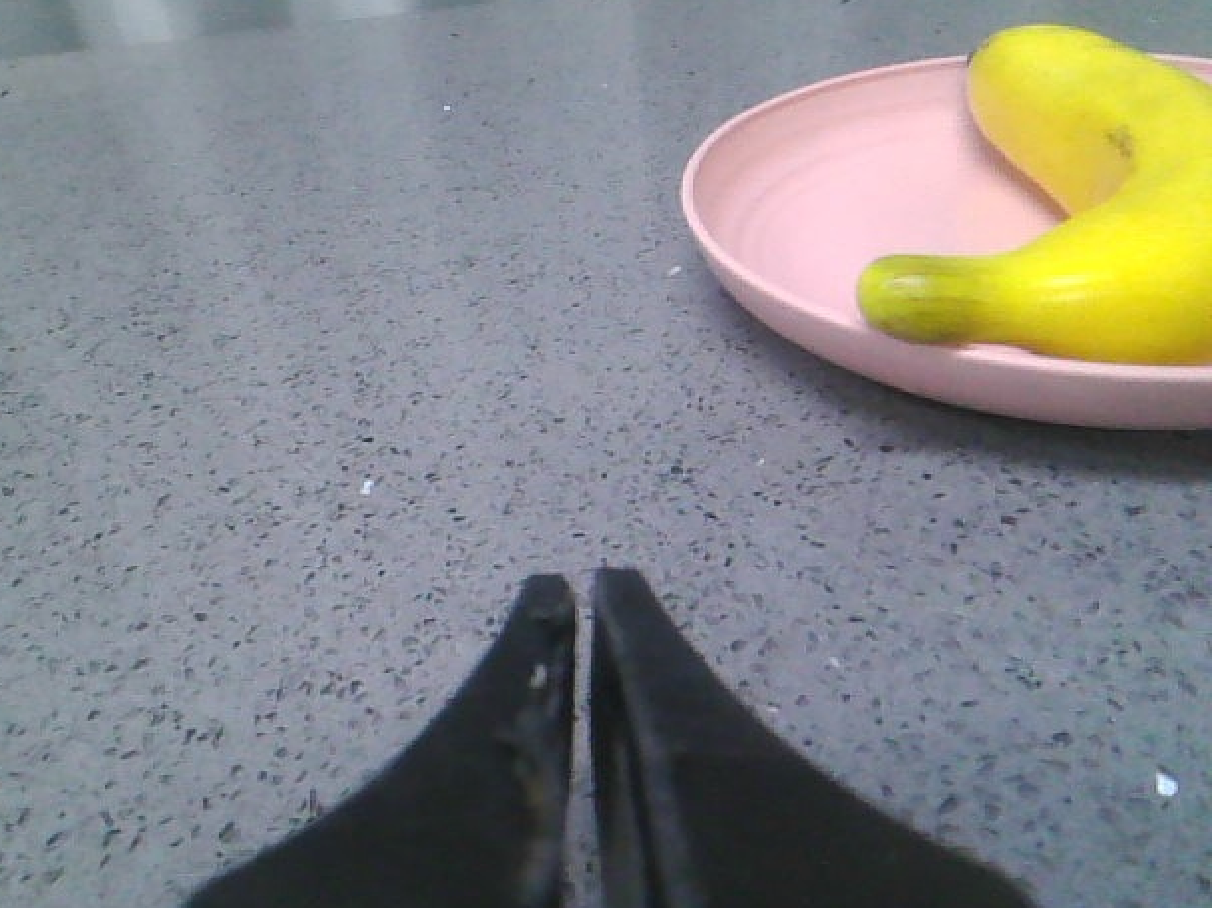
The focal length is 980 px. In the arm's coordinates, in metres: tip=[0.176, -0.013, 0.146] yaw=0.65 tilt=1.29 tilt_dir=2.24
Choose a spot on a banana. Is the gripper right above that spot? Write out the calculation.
Banana: at (1103, 122)
Going straight down, the gripper lands at: (584, 883)
Gap right in the picture ≈ 0.133 m
Gap up in the picture ≈ 0.170 m
Picture right, in the arm's axes = (cos(yaw), sin(yaw)) = (cos(0.65), sin(0.65)) = (0.796, 0.605)
Picture up, in the arm's axes = (-sin(yaw), cos(yaw)) = (-0.605, 0.796)
Move = gap right * picture right + gap up * picture up = 0.133 * (0.796, 0.605) + 0.170 * (-0.605, 0.796) = (0.003, 0.216) m
New position = tip + move = (0.176, -0.013) + (0.003, 0.216) = (0.179, 0.203) m
Length of the move = sqrt(0.003^2 + 0.216^2) = 0.216 m
Lined up (within 0.02 m)? 0.216 >= 0.02, so no
